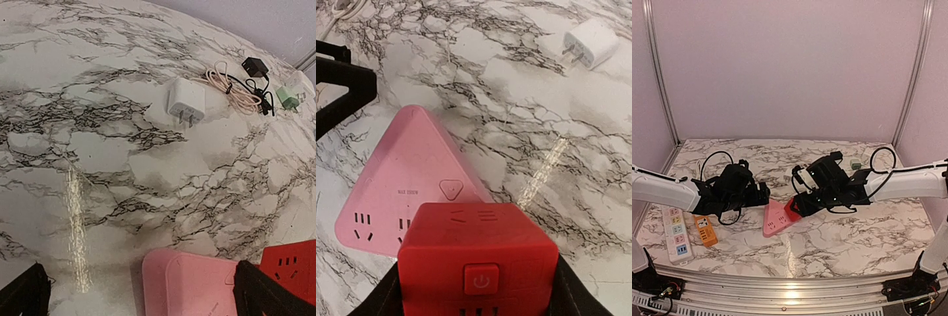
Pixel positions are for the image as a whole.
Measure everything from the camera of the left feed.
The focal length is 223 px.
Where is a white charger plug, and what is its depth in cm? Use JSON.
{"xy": [186, 102], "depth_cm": 23.3}
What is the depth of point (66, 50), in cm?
23.8
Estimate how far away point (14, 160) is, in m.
0.170
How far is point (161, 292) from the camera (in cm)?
13.3
